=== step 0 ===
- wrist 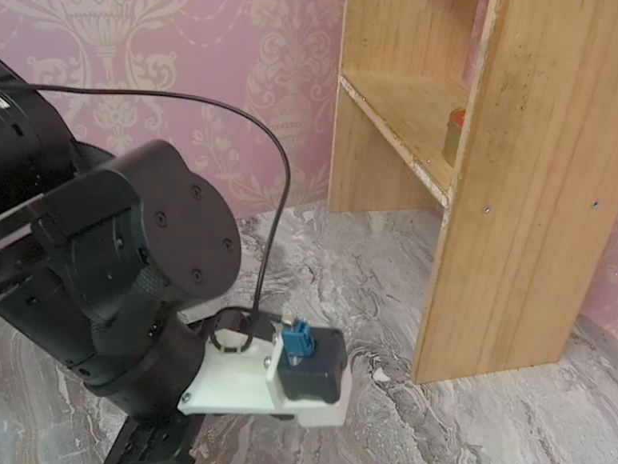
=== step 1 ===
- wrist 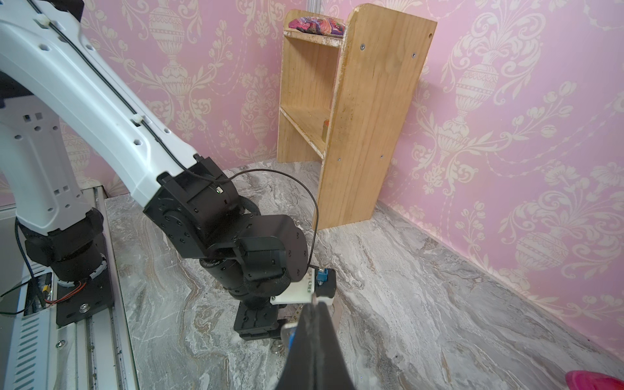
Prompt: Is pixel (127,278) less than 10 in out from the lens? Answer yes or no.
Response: no

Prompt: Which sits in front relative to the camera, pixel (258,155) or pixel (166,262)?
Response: pixel (166,262)

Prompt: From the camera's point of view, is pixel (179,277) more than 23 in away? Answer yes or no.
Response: no

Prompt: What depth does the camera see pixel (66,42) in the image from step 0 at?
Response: around 28.7 in

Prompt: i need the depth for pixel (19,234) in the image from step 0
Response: around 11.3 in

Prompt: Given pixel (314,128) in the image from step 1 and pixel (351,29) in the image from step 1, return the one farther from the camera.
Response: pixel (314,128) in the image from step 1

